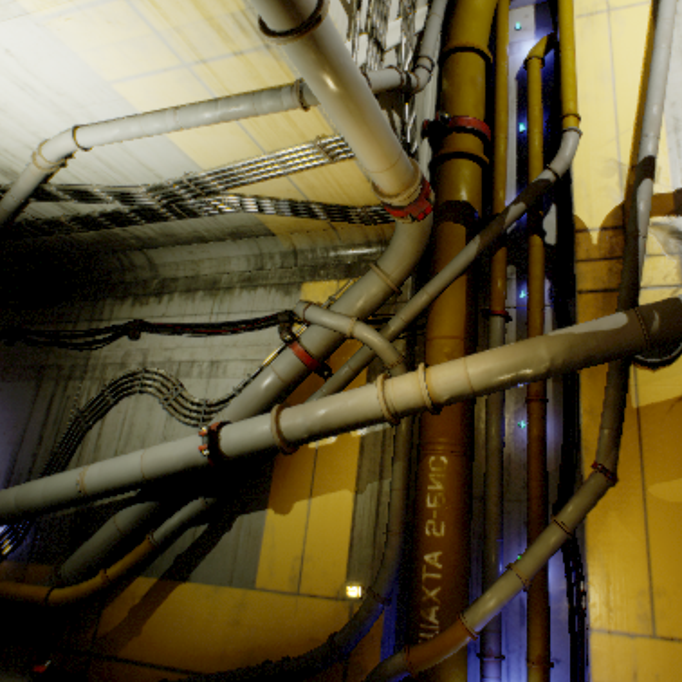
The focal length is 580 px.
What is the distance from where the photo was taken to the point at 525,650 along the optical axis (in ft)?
22.7

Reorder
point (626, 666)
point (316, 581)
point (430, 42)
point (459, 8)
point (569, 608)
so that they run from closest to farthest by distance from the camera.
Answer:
1. point (626, 666)
2. point (569, 608)
3. point (316, 581)
4. point (430, 42)
5. point (459, 8)

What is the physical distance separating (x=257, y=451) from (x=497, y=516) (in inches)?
122

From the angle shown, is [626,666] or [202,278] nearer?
[626,666]

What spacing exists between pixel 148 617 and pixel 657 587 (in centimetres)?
673

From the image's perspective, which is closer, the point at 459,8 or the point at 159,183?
the point at 159,183

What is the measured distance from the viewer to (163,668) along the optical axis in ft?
27.7

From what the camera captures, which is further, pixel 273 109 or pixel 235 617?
pixel 235 617

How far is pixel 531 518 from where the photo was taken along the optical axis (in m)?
6.95

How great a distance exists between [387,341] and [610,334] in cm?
294

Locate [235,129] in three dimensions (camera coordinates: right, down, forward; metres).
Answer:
(-1.23, -2.57, 7.00)

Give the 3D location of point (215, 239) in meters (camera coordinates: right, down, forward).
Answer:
(-2.05, -1.75, 9.97)

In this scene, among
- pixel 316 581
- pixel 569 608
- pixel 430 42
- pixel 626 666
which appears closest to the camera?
pixel 626 666

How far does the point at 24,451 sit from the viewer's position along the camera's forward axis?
35.7ft

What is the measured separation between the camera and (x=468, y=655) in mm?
7177

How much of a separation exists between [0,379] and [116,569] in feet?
17.7

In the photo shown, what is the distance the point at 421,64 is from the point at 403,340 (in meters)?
4.11

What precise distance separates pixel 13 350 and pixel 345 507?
7661mm

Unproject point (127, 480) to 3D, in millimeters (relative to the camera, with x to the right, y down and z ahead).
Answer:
(-2762, 1815, 8221)

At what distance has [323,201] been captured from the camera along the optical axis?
8310 millimetres

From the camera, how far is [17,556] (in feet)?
33.4

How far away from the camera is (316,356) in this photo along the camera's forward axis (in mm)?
8219

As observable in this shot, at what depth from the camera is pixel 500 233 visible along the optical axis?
790 centimetres
